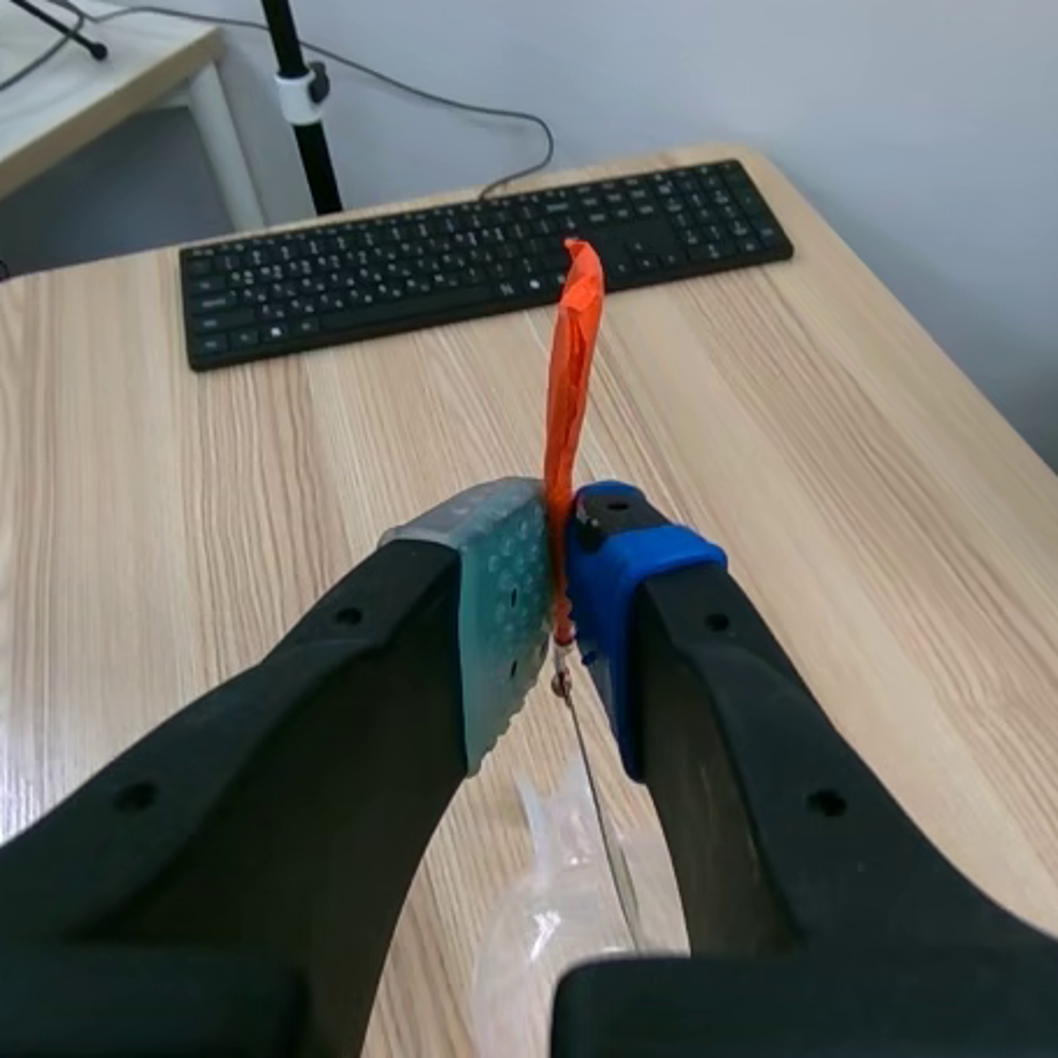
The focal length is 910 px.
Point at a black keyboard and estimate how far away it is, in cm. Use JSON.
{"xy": [287, 291], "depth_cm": 60.8}
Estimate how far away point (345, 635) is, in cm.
8.5
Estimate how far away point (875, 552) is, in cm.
50.4
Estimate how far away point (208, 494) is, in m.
0.52
